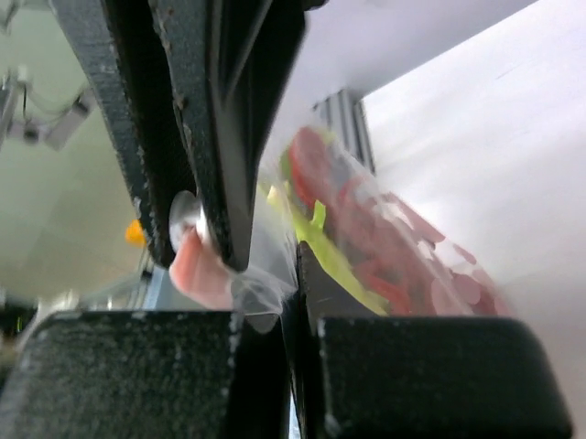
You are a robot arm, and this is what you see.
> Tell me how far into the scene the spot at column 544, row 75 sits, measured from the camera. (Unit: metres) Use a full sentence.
The estimated depth of the spot at column 544, row 75 from the camera is 0.462 metres.
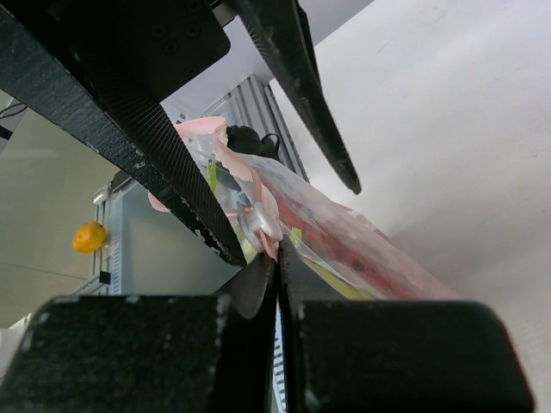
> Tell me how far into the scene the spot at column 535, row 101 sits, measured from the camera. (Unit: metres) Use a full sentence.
The estimated depth of the spot at column 535, row 101 from the camera is 0.418 metres.
